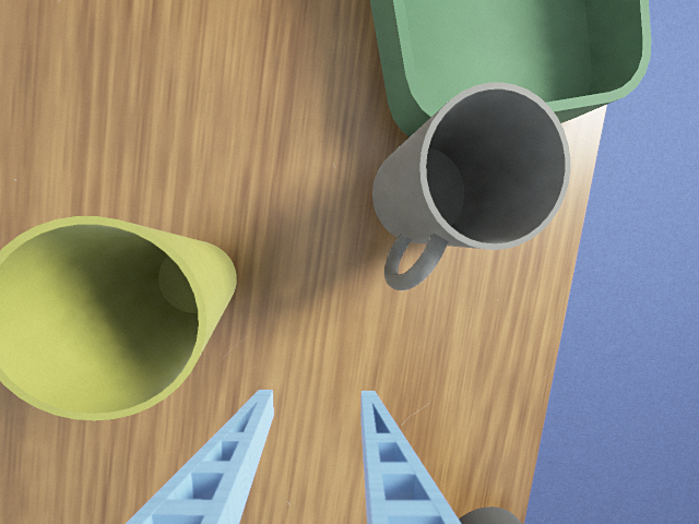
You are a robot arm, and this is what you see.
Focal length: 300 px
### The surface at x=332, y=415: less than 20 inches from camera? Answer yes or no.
Yes.

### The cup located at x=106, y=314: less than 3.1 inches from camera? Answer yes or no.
No.

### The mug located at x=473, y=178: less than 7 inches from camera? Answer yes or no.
No.

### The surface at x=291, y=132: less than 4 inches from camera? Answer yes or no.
No.

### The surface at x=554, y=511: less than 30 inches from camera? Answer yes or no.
No.

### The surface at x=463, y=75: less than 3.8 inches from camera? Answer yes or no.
No.

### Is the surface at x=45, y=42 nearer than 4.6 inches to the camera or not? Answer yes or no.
No.

